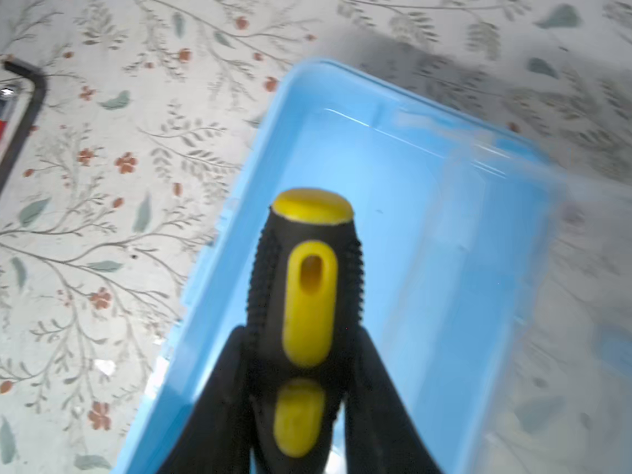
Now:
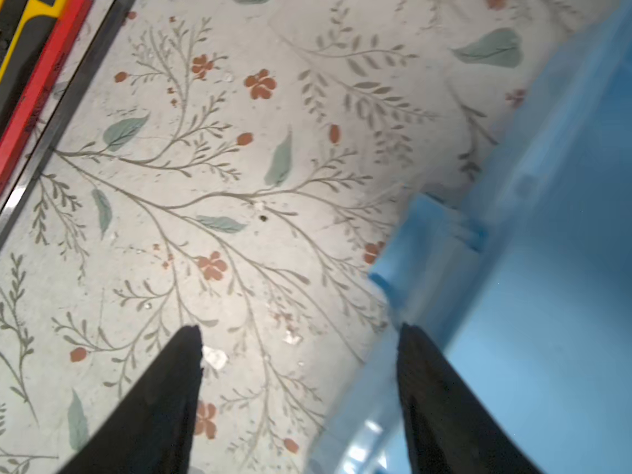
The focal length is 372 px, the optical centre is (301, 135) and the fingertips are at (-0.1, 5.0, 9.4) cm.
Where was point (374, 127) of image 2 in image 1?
[203, 180]
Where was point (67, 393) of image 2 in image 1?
out of view
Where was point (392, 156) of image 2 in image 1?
[216, 198]
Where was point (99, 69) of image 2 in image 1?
[12, 169]
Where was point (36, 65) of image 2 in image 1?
out of view
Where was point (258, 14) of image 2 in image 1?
[122, 115]
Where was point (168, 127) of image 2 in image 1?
[64, 203]
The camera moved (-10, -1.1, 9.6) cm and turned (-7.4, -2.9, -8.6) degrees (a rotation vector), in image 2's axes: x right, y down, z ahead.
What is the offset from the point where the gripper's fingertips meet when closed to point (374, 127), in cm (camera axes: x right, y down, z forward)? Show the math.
Match in image 1: (203, 180)
Lens distortion: small
Without the rotation = (203, 180) rotated by (7.4, 2.9, 8.6) degrees = (221, 118)
Shift in x = 221 - 374 = -153 px
Pixels from centre = 221 - 301 = -80 px
Depth = (focal length · move right - pixels from centre · move ahead) / shift = (372 · (-10) - (-80) · 9.6) / (-153) = (-3720 - (-768)) / (-153) = -2952 / (-153) = 19.3 cm
Right of the camera = (x - centre x) · depth / focal length = (374 - 301) · 19.3 / 372 = 3.8 cm
Down from the camera = (y - centre y) · depth / focal length = (127 - 135) · 19.3 / 372 = -0.4 cm
From the fingertips = (right, down, depth) - fingertips = (3.8, -0.4, 19.3) - (-0.1, 5.0, 9.4) = (3.9, -5.4, 9.9) cm
Between the fingers? no
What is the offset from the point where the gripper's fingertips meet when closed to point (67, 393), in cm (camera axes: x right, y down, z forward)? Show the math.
Match in image 1: out of view, so can't triangulate
Depth ≈ 20.8 cm
Right of the camera ≈ -13.1 cm
Down from the camera ≈ 13.6 cm
From the fingertips = (right, down, depth) - fingertips = (-13.1, 13.6, 20.8) - (-0.1, 5.0, 9.4) = (-13.0, 8.6, 11.4) cm
Between the fingers? no
